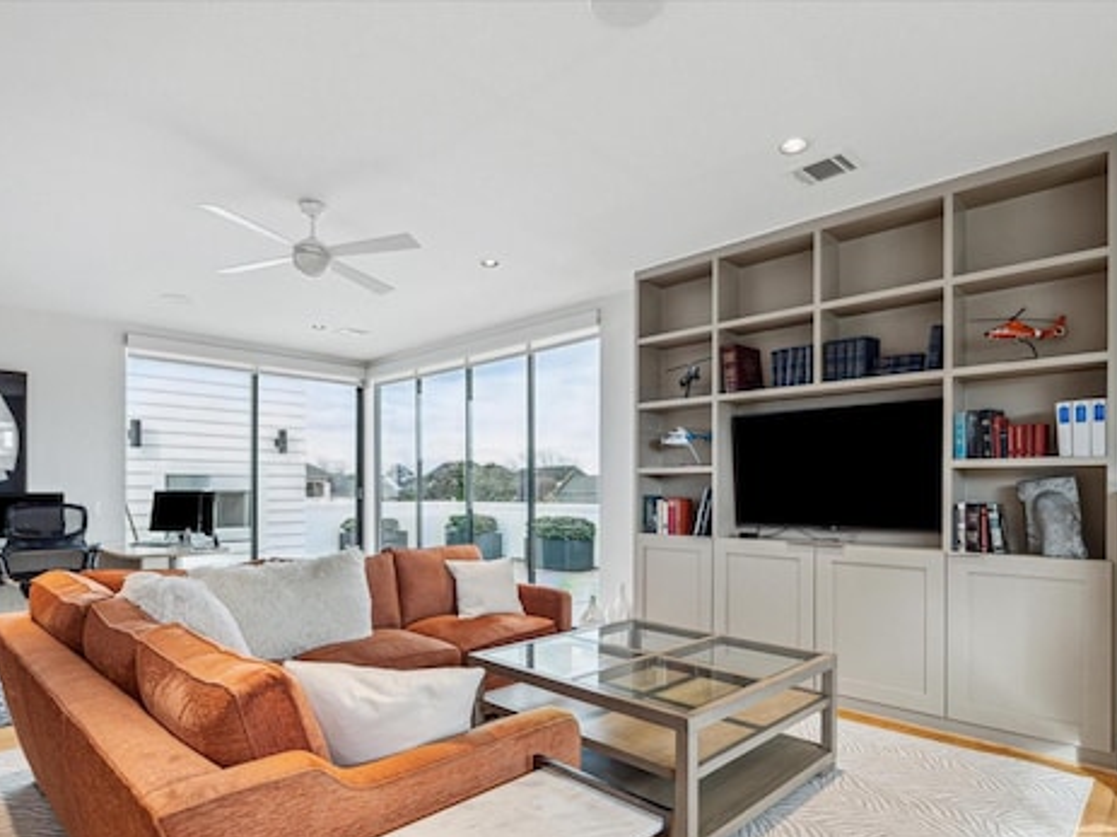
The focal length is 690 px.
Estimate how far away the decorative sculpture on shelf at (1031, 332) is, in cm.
316.8
